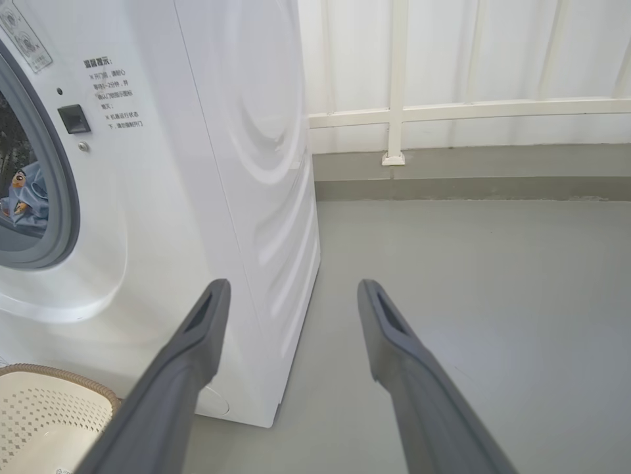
Query: camera to the spot at pixel <499, 183> distance pls
(Unit: inches) A rough figure will do. Say it as you would aloud.
Result: Thirty-six inches
Query: Need depth of the spot at pixel <430, 223> from the camera. (Unit: inches) A rough figure will do. Say it as you would aloud.
Result: Thirty-four inches
Query: Could you estimate how far the spot at pixel <284, 111> is from the camera? (Unit: inches) A rough figure will do. Say it as you would aloud.
Result: Seventeen inches
Query: How far from the camera would you say the spot at pixel <266, 405> is? (Unit: inches) A rough figure will do. Say it as you would aloud.
Result: Seventeen inches
Query: Is the gap between the camera and the spot at pixel <603, 99> smaller than 20 inches?
Result: No
Query: The spot at pixel <503, 257> is how far from the camera? (Unit: inches) A rough figure will do. Say it as you would aloud.
Result: Twenty-nine inches
Query: how far is it the spot at pixel <430, 223> to the spot at pixel <503, 257>
(Unit: inches) A rough figure will do. Say it as you would aloud.
Result: Seven inches
Query: What's the camera's distance to the spot at pixel <31, 177>? (Unit: inches) A rough figure will do. Say it as you would aloud.
Result: Sixteen inches
